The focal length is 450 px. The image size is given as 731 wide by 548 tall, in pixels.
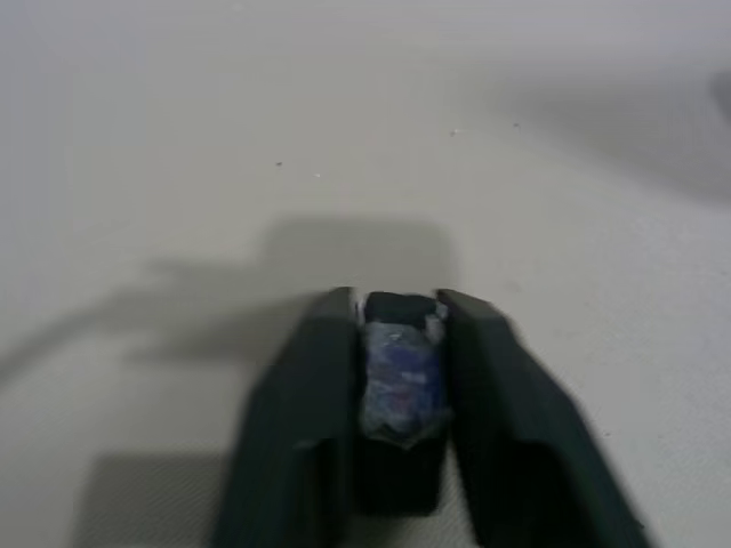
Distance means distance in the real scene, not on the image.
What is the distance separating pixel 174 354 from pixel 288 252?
0.034 meters

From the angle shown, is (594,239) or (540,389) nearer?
(540,389)

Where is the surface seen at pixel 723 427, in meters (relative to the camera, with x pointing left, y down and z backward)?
(-0.077, 0.033, -0.096)

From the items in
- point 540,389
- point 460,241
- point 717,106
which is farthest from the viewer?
point 717,106

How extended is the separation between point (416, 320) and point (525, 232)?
50mm

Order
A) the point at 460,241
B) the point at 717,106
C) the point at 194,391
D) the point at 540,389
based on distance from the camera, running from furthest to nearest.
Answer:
1. the point at 717,106
2. the point at 460,241
3. the point at 194,391
4. the point at 540,389

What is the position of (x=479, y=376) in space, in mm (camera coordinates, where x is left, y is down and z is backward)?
(-18, 16, -71)

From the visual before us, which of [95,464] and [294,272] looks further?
[294,272]

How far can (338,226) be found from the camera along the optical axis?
114 mm

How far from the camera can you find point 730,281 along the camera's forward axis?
0.115 meters

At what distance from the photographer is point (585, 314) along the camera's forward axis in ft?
0.353

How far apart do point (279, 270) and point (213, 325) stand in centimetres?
2.0

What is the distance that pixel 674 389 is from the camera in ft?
0.328

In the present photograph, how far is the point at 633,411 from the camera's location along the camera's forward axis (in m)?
0.097

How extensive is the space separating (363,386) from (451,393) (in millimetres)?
16

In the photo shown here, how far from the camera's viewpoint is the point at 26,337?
0.096 m

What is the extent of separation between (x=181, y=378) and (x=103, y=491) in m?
0.024

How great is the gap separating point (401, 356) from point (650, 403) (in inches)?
2.41

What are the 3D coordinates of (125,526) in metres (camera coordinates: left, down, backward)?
(0.043, 0.045, -0.079)

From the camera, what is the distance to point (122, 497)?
8.1 centimetres

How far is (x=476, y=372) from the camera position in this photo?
71 millimetres

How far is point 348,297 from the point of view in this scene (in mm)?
89

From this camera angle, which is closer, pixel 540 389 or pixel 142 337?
pixel 540 389
